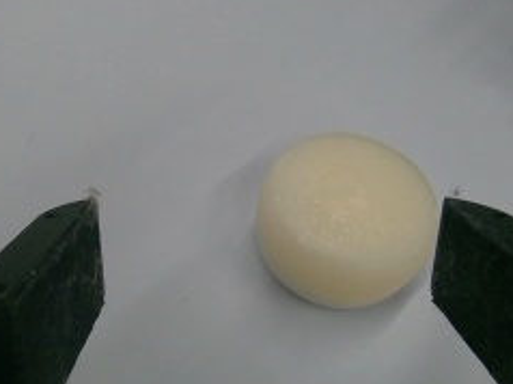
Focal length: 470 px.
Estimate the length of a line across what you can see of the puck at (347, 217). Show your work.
Physical size ≈ 6.6 cm
Edges: (333, 308), (361, 137)
Size in the image = √((361 - 333)² + (308 - 137)²) = 173 px
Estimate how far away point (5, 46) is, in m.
0.259
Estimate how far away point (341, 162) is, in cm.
17.3
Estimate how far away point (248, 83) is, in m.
0.250
